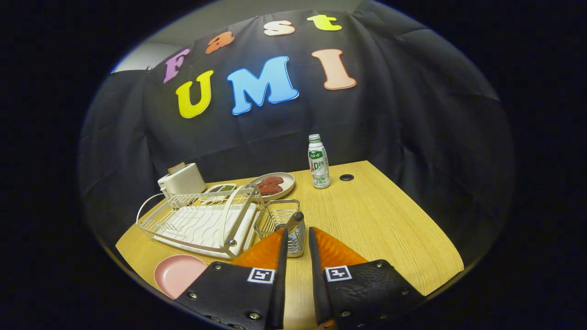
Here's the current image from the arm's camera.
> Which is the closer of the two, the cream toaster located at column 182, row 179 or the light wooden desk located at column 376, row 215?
The light wooden desk
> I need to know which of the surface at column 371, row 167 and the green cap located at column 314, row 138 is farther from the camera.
The surface at column 371, row 167
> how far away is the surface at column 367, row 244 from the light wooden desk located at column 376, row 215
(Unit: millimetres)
100 mm
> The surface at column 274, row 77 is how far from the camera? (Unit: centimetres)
58 cm
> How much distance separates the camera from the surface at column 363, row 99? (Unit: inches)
24 in
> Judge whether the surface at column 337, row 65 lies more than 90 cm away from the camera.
No
